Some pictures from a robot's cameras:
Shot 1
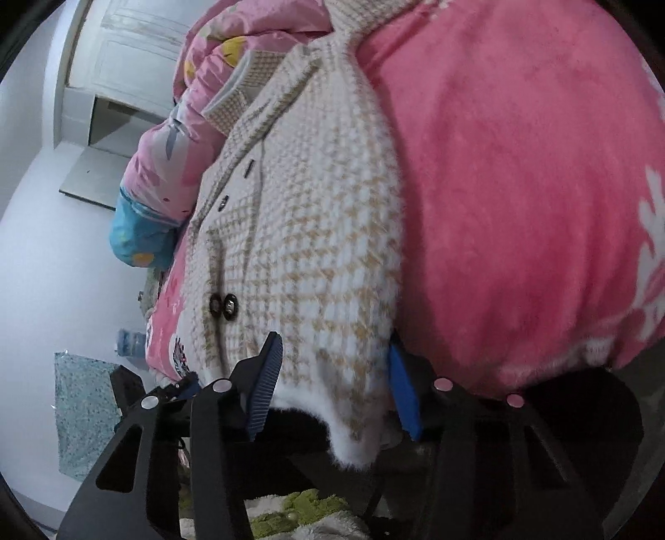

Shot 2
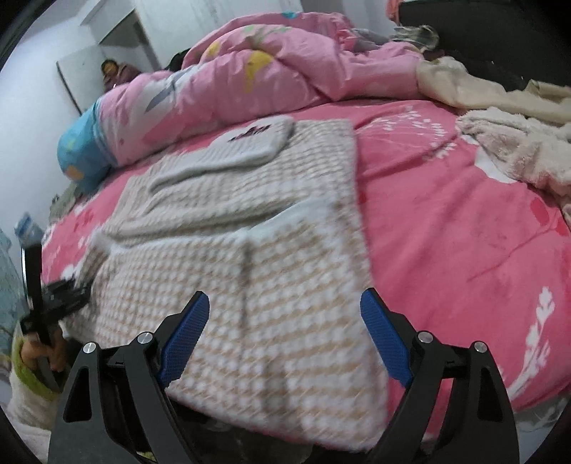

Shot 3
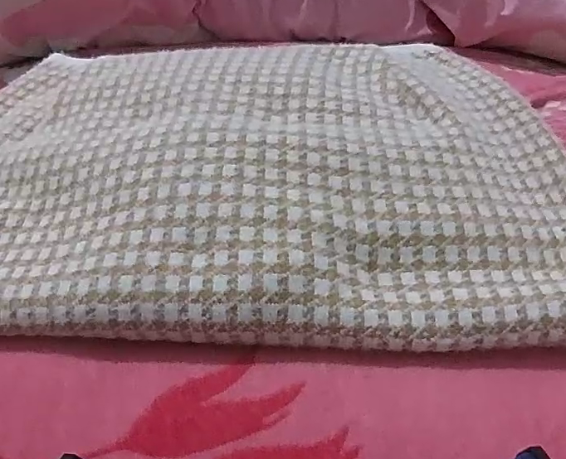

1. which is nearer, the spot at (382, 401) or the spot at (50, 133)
the spot at (382, 401)
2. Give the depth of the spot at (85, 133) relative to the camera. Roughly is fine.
0.32 m
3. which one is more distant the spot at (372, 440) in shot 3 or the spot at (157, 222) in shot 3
the spot at (157, 222) in shot 3
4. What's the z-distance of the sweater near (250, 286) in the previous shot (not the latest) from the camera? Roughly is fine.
0.19 m
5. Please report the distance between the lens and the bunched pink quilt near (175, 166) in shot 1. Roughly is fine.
0.55 m
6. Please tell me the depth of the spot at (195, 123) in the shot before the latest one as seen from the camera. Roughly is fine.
0.50 m
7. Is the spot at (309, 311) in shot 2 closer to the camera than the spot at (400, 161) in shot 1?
no
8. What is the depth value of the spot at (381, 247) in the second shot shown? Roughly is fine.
0.18 m
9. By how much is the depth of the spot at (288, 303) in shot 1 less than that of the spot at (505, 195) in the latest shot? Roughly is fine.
0.12 m
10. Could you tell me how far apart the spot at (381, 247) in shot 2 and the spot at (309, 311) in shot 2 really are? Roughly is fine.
0.09 m
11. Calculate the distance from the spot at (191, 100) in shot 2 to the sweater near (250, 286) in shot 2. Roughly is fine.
0.52 m
